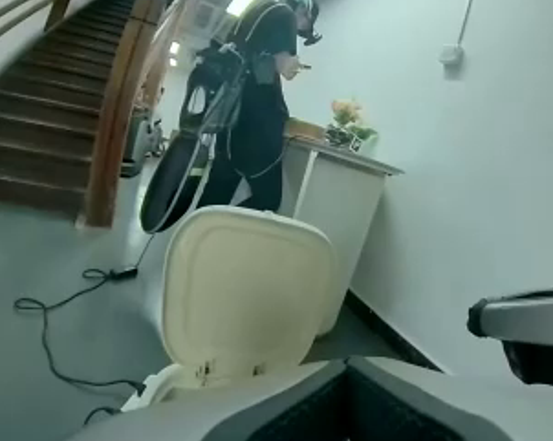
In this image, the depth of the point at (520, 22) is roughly 67.4 cm.
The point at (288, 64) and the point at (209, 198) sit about 70.6 cm from each other.
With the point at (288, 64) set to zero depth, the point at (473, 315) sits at -94.8 cm.
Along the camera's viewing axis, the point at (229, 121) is 111.1 cm out.
